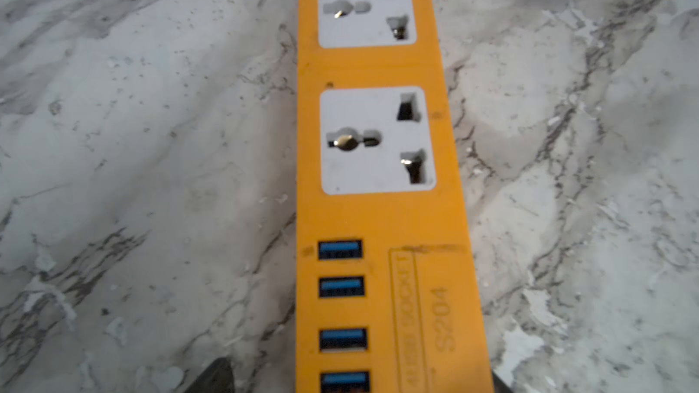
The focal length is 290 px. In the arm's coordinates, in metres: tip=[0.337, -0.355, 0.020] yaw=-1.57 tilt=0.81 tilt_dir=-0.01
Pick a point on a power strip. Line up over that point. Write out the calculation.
Power strip: at (393, 359)
Going straight down, the gripper lands at: (341, 368)
Offset right in the image ≈ 0.011 m
Offset up in the image ≈ 0.006 m
Image right, in the arm's axes = (cos(yaw), sin(yaw)) = (cos(-1.57), sin(-1.57)) = (0.001, -1.000)
Image up, in the arm's axes = (-sin(yaw), cos(yaw)) = (1.000, 0.001)
Move = offset right × image right + offset up × image up = 0.011 × (0.001, -1.000) + 0.006 × (1.000, 0.001) = (0.006, -0.011) m
New position = tip + move = (0.337, -0.355) + (0.006, -0.011) = (0.343, -0.366) m
Distance to move = √(0.006² + (-0.011)²) = 0.013 m
Lined up to begin with (within 0.02 m)? 0.013 < 0.02, so yes
